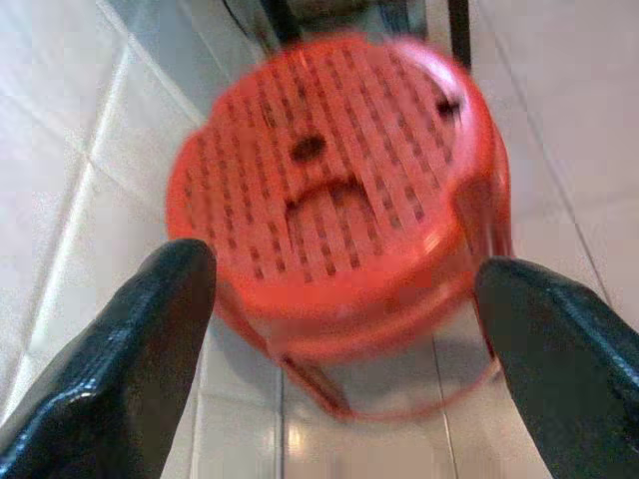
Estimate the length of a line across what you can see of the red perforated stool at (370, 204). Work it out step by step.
True span ≈ 29.9 cm
Endpoints: (250, 342), (475, 86)
Apparent span = √((475 − 250)² + (342 − 86)²) = 341 px
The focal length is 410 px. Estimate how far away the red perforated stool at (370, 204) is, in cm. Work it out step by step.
Depth = focal length × true span ÷ apparent span = 410 × 29.9 ÷ 341 = 36.0 cm
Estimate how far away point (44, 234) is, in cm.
34.7
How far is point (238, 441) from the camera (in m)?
0.571
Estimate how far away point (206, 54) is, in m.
0.697
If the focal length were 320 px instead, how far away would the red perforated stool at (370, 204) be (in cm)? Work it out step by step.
Depth = focal length × true span ÷ apparent span = 320 × 29.9 ÷ 341 = 28.1 cm
